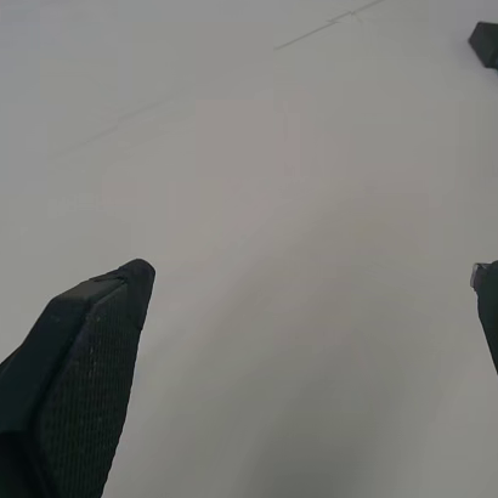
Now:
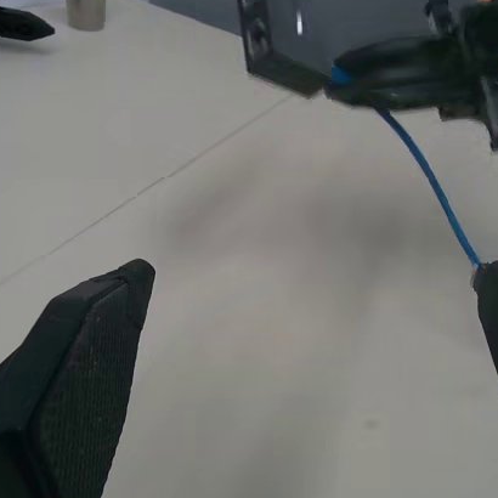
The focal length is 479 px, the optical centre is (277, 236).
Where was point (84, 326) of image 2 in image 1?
on the gripper
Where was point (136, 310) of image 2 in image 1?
on the gripper
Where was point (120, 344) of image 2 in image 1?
on the gripper
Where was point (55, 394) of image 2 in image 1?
on the gripper
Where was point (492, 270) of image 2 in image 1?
on the gripper
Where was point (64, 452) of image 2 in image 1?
on the gripper
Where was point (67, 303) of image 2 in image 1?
on the gripper
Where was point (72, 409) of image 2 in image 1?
on the gripper
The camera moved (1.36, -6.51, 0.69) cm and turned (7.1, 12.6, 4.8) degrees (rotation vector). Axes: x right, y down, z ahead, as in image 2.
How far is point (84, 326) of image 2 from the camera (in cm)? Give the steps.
Same point in image 1: it moves with the camera, so can't triangulate
Estimated depth ≈ 6.9 cm
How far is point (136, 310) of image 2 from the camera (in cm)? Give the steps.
Same point in image 1: it moves with the camera, so can't triangulate
Estimated depth ≈ 9.3 cm
